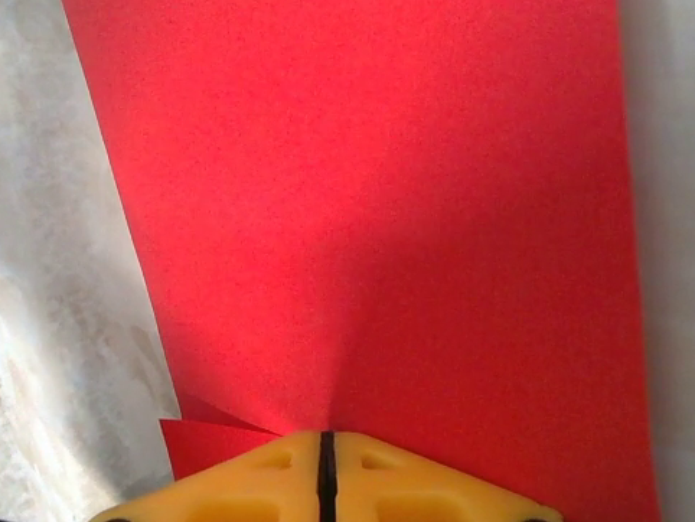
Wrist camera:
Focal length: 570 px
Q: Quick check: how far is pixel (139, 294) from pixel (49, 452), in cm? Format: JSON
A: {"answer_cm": 12.7}
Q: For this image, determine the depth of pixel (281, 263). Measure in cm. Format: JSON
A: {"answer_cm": 9.3}
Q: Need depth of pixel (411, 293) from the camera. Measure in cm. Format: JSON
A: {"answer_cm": 7.7}
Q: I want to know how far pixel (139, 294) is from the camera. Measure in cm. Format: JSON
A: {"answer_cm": 13.0}
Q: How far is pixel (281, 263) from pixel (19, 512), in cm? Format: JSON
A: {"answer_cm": 27.7}
